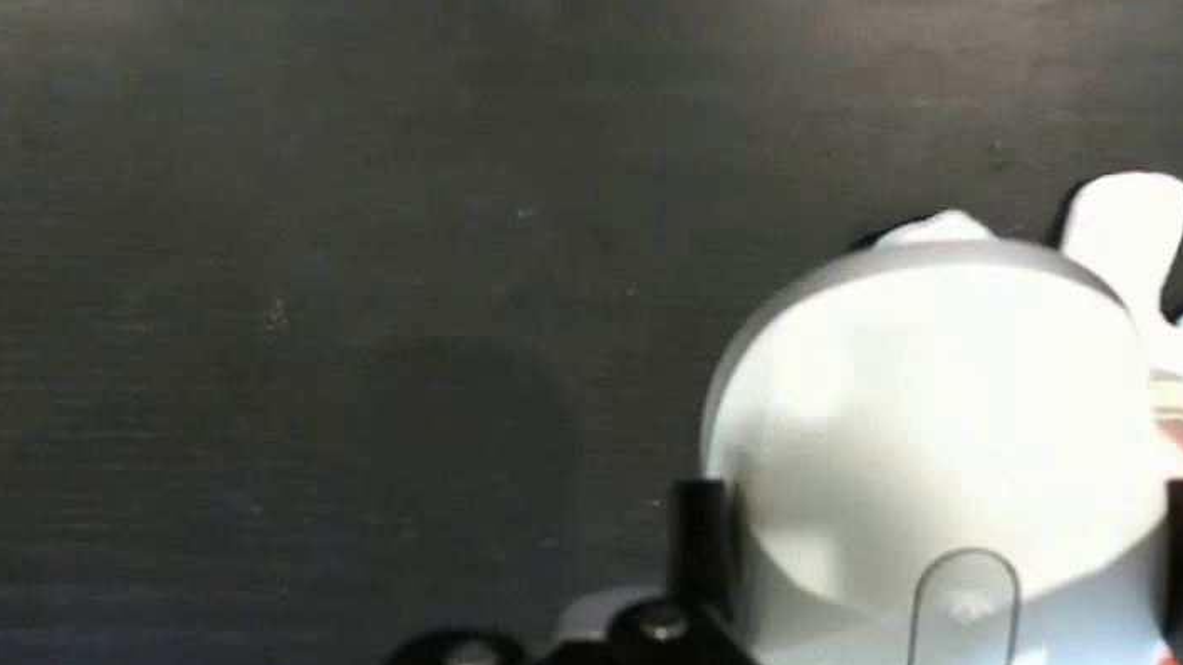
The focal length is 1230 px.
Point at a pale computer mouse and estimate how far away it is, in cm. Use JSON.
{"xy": [932, 444], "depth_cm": 14.5}
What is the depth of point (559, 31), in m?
0.331
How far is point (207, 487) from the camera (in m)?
0.356
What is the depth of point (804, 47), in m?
0.342
